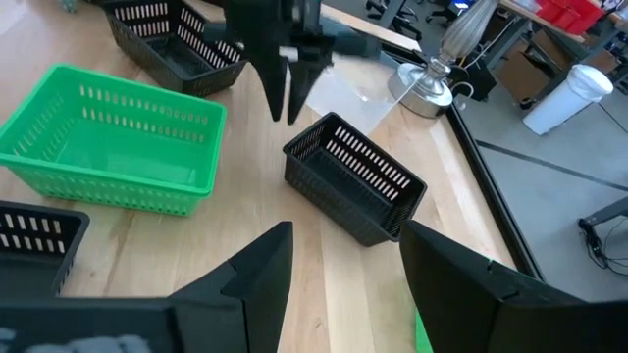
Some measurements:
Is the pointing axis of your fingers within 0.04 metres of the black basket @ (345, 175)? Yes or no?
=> no
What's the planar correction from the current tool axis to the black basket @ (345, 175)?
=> right by 2.9 centimetres and down by 8.7 centimetres
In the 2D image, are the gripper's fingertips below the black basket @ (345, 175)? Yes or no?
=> yes
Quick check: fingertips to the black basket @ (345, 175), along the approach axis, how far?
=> 29.7 centimetres
